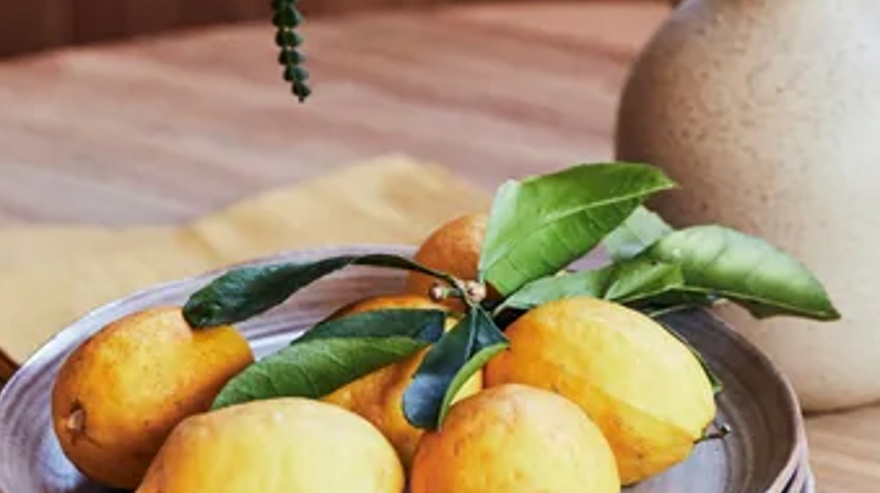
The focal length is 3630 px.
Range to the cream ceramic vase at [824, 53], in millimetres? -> 1289
